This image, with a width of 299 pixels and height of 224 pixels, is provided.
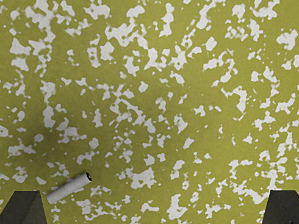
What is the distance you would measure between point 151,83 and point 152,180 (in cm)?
10.2

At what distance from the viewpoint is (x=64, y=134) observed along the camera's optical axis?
0.25 m

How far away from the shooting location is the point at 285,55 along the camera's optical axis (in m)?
0.27

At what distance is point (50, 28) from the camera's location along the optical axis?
22.2 centimetres

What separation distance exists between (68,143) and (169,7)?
153mm

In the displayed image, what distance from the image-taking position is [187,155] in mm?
279

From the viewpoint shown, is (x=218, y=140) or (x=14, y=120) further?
(x=218, y=140)

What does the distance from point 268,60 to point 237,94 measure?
0.143 feet

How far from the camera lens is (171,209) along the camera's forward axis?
295mm

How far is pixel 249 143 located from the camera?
0.29 meters

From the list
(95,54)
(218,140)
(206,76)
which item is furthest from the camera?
(218,140)

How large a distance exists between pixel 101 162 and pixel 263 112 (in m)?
0.17

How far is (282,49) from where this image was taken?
263mm

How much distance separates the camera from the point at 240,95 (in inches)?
10.61

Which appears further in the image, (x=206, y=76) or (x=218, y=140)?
(x=218, y=140)

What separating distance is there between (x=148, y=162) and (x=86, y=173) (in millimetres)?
62

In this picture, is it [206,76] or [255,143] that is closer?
[206,76]

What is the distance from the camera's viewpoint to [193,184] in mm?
291

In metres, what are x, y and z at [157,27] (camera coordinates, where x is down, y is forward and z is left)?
(-0.074, 0.236, -0.007)

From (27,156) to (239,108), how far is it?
21.0 centimetres

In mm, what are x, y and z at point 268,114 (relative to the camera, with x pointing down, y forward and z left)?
(3, 281, -123)

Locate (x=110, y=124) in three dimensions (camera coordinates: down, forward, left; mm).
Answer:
(12, 255, 37)

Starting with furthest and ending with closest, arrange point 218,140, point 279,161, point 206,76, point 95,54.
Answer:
point 279,161, point 218,140, point 206,76, point 95,54
